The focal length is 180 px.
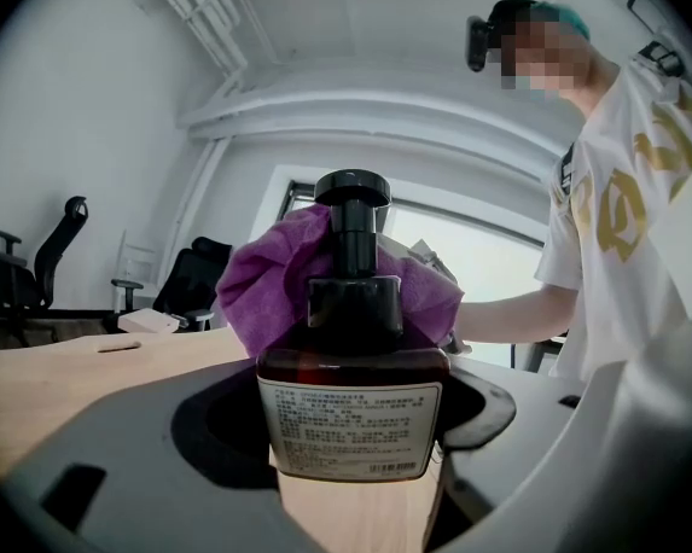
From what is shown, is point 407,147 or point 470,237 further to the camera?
point 470,237

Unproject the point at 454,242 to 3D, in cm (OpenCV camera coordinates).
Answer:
(90.3, -27.9, 137.6)

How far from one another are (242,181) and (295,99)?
0.89m

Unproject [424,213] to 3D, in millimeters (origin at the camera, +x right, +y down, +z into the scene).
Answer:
(659, -527, 1413)

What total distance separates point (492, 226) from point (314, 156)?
159.4 centimetres

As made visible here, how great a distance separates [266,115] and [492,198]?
176.5cm

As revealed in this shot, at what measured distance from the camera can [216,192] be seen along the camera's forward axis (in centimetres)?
146.8

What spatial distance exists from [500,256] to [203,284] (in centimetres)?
238.1

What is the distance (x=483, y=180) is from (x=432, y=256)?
136.2 cm

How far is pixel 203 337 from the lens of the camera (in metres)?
0.47

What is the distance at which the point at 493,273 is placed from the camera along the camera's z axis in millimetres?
1304

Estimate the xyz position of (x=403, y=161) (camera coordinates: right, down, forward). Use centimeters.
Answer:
(42.0, -82.9, 114.6)

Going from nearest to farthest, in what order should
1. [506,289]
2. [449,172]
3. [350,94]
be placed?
[350,94], [449,172], [506,289]

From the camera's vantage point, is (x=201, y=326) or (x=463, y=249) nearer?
(x=201, y=326)

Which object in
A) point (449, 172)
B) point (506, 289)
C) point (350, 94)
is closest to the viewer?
point (350, 94)

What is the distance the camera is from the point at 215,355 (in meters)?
0.41

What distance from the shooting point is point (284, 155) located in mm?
1336

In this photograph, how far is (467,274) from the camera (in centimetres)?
134.9

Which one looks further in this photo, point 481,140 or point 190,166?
point 190,166

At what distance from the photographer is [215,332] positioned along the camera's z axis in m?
0.52

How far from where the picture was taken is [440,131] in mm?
806

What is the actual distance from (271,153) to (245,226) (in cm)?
69.7

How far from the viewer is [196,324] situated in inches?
32.79
